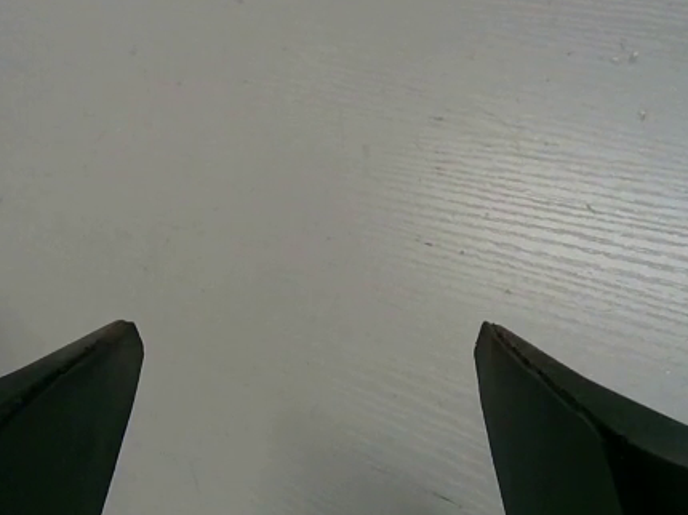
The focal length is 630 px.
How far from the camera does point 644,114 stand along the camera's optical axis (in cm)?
22.7

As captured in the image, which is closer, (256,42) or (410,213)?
(410,213)

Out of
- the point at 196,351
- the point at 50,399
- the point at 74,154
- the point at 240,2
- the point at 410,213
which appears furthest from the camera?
the point at 74,154

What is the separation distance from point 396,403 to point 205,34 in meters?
0.209

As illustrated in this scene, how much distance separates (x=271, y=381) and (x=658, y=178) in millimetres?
171

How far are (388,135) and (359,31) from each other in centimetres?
5.3

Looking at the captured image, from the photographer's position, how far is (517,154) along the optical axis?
24.4 cm

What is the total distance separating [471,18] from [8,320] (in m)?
0.289

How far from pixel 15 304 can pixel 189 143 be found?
140 millimetres

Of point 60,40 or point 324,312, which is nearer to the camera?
point 324,312

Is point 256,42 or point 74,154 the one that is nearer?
point 256,42

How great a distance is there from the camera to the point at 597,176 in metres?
0.230

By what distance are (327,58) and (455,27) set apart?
0.059 metres

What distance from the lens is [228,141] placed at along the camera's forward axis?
0.994ft

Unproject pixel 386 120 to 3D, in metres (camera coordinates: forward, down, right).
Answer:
(0.270, -0.058, 0.018)

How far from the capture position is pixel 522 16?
0.253m

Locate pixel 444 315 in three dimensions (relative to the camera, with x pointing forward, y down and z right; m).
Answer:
(0.244, 0.023, 0.039)

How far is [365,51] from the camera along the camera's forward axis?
28.0 cm

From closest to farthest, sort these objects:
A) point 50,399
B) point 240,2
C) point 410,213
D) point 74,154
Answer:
1. point 50,399
2. point 410,213
3. point 240,2
4. point 74,154

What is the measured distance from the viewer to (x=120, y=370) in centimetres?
13.5

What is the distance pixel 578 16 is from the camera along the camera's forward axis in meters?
0.243

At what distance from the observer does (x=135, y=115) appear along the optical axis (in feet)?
1.089

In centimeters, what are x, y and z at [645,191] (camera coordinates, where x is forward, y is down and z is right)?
(22.2, -2.3, 10.6)
